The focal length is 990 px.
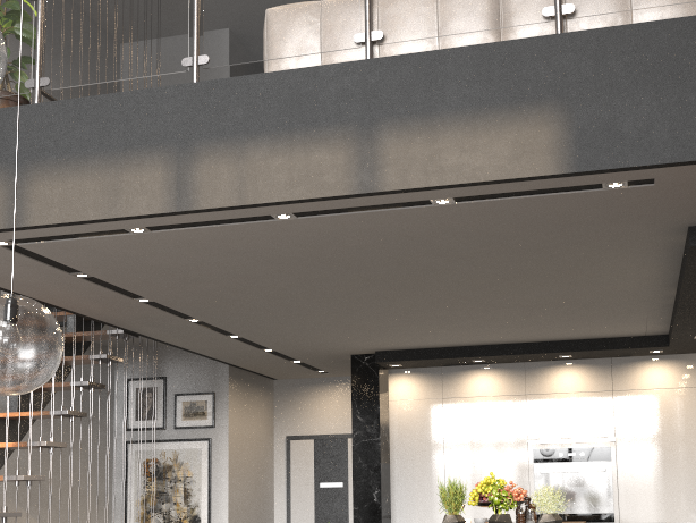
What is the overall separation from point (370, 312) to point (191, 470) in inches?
126

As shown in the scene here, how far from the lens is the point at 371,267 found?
5564 mm

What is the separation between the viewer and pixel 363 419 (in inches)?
337

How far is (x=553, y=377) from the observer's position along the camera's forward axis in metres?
8.52

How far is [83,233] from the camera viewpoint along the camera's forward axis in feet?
15.9

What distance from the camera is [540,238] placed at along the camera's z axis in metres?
5.01

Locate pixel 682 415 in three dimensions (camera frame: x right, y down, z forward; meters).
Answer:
(2.80, 1.29, 8.15)

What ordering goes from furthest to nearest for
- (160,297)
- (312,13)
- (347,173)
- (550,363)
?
(550,363) > (160,297) > (312,13) > (347,173)

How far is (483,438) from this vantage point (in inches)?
337

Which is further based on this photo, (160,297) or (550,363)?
(550,363)

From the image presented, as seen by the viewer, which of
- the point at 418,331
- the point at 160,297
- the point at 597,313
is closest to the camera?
the point at 160,297

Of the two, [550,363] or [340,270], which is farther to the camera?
[550,363]

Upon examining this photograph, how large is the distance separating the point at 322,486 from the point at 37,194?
594cm

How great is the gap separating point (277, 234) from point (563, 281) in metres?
2.00

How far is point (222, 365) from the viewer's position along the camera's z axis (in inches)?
365

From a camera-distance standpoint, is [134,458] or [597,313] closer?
[597,313]

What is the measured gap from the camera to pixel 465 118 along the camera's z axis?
4.22 metres

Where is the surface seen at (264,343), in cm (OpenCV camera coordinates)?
(-68, 67, 806)

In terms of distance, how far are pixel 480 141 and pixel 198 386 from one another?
18.8 feet

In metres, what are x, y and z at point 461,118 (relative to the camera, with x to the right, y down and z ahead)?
(0.48, -0.59, 4.22)

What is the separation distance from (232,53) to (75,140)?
0.84 meters

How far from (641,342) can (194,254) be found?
13.8 ft

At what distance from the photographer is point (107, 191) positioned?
463 cm
